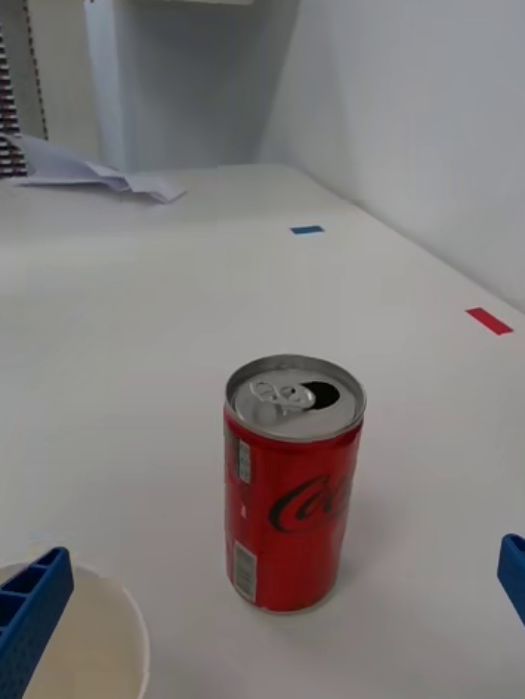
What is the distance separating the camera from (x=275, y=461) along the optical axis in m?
0.198

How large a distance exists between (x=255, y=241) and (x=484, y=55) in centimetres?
27.0

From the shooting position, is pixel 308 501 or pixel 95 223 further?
pixel 95 223

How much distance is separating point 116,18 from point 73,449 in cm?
187.7

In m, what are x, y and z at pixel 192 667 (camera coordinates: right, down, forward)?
(-0.028, 0.129, 0.226)

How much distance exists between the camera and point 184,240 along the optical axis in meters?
0.618

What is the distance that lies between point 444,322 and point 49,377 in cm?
31.1

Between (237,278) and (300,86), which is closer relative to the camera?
(237,278)

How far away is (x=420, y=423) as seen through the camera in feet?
1.202

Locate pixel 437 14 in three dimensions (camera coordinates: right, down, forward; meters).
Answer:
(0.166, -0.318, 0.564)

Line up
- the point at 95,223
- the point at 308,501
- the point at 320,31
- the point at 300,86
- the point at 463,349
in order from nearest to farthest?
1. the point at 308,501
2. the point at 463,349
3. the point at 95,223
4. the point at 320,31
5. the point at 300,86

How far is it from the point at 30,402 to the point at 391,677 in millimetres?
270

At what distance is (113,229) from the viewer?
639 mm

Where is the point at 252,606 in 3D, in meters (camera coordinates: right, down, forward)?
(-0.005, 0.115, 0.251)

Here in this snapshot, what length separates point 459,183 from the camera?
568 millimetres

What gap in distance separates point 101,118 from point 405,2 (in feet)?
7.012

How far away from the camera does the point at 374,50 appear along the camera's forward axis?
26.13 inches

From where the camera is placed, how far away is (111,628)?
17.2 centimetres

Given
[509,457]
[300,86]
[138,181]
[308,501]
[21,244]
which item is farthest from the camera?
[300,86]

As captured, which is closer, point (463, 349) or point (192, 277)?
point (463, 349)

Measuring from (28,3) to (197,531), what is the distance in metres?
0.773

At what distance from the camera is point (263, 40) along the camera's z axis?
92.7 cm

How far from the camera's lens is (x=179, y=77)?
53.50 inches
